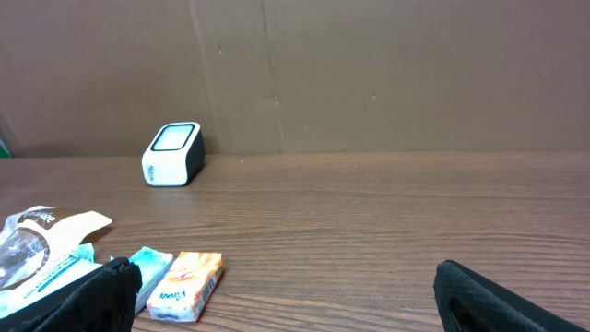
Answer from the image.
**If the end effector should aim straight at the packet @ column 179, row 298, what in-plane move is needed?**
11.1 centimetres left, 16.7 centimetres down

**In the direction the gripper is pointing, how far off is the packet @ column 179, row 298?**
13.7 centimetres

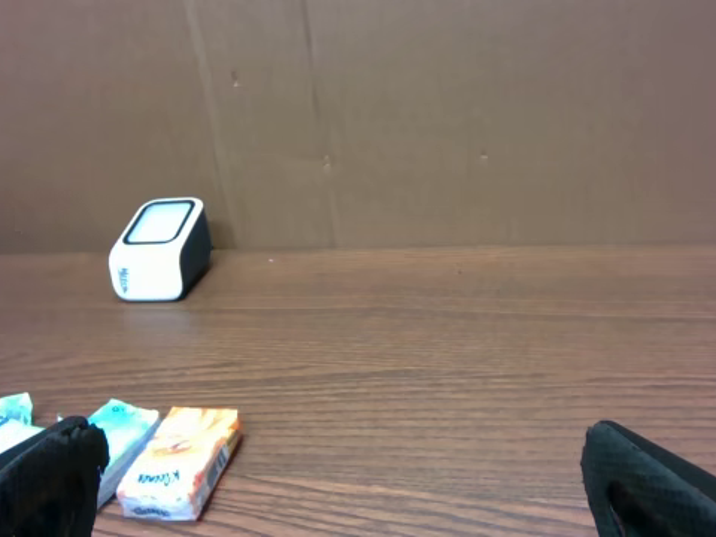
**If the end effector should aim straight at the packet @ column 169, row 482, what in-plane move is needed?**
11.1 centimetres left, 16.7 centimetres down

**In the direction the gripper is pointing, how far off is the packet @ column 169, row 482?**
13.7 centimetres

